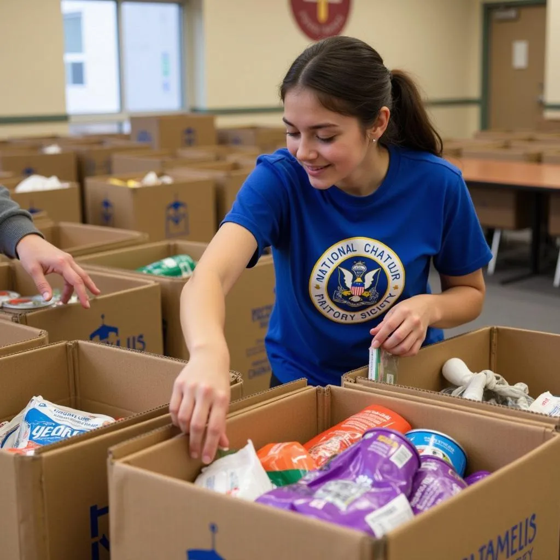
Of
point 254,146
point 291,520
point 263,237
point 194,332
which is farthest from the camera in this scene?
point 254,146

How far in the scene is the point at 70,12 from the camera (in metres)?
7.27

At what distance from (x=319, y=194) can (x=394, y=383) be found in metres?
0.36

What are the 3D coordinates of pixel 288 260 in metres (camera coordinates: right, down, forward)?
(0.02, -0.04, 1.44)

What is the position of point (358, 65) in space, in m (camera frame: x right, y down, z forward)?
(0.13, -0.34, 1.29)

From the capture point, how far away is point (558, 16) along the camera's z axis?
9227mm

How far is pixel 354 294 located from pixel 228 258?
0.86 feet

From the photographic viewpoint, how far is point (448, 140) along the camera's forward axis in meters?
6.61

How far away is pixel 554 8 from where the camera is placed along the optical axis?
9234 millimetres

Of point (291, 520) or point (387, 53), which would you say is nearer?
point (291, 520)

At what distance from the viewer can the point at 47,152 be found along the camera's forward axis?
4371 millimetres

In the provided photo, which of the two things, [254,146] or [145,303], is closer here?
[145,303]

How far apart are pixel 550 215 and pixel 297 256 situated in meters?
3.57

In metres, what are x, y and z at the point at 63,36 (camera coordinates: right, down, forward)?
(-1.87, -2.10, 6.94)

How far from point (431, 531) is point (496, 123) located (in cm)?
1089

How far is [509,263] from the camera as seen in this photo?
18.5 feet

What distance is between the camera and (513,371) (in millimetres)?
1486

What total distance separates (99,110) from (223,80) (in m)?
1.39

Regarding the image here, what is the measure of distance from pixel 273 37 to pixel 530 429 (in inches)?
321

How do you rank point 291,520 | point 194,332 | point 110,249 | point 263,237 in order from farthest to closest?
point 110,249, point 263,237, point 194,332, point 291,520

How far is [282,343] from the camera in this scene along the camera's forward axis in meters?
1.51

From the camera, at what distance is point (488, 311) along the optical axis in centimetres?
443

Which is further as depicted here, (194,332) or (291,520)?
(194,332)
